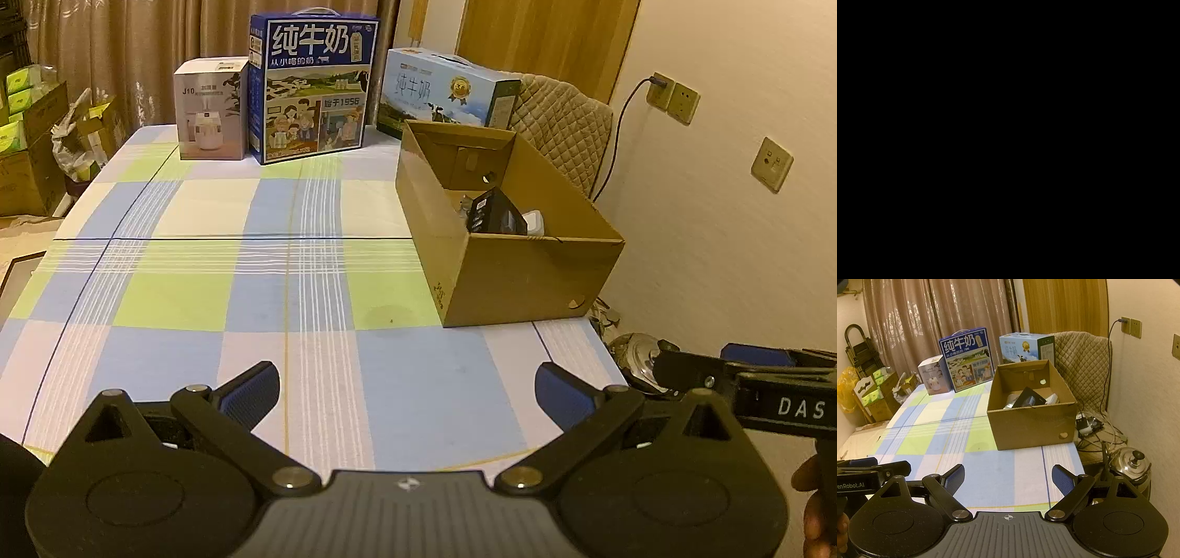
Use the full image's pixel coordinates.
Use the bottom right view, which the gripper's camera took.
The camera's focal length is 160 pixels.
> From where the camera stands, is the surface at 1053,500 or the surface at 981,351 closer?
The surface at 1053,500 is closest.
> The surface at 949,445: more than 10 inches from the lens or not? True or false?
true
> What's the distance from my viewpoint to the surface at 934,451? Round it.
I'd say 19 inches.
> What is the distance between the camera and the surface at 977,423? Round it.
Roughly 22 inches.
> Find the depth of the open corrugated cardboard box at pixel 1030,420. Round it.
Its depth is about 15 inches.
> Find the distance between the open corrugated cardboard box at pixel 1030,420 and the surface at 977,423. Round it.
Roughly 9 inches in a straight line.
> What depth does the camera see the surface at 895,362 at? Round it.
I'd estimate 64 inches.
